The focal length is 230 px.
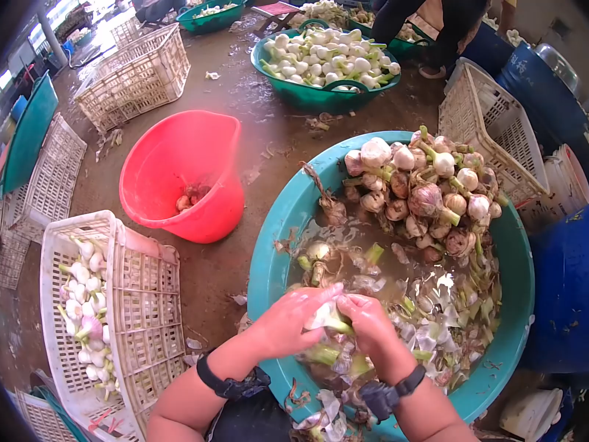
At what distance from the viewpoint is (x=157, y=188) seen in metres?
0.511

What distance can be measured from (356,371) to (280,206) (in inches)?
15.19

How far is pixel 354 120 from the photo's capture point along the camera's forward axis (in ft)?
2.493

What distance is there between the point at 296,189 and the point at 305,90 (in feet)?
1.330

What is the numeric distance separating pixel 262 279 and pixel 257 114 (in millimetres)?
614

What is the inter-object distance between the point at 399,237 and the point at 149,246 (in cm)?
58.7

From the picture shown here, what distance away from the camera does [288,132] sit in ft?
2.386

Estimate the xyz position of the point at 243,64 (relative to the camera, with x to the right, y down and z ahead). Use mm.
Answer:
(-254, -745, 875)

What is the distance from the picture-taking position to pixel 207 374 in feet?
0.738

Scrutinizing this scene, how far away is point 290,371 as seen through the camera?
1.108 feet

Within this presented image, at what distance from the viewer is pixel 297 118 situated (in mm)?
757

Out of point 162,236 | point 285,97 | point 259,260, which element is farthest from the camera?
point 285,97

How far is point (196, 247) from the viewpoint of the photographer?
1.949ft

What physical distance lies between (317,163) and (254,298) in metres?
0.281

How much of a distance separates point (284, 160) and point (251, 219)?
212mm

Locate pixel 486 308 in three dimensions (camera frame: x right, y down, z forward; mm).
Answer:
(532, 246, 424)

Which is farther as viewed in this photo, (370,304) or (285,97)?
(285,97)

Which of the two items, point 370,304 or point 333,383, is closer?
point 370,304

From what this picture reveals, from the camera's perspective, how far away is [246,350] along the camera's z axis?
243 mm

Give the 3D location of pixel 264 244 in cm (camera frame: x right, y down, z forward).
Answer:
(-5.1, 4.0, 38.6)

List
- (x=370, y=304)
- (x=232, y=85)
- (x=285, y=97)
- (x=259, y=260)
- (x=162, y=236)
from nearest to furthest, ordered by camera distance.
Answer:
(x=370, y=304) < (x=259, y=260) < (x=162, y=236) < (x=285, y=97) < (x=232, y=85)

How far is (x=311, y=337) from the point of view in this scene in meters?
0.279

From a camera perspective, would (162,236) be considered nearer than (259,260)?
No
